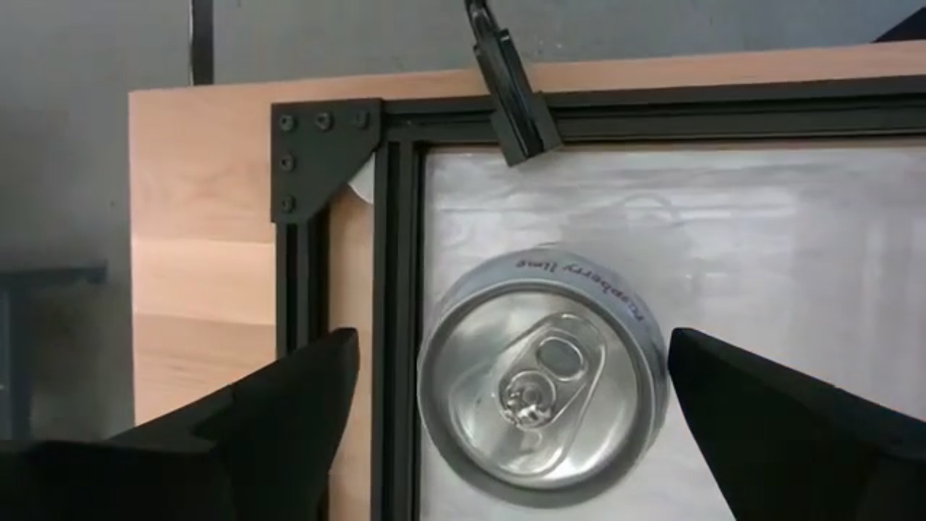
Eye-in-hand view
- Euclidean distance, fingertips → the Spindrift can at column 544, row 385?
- 1.5 centimeters
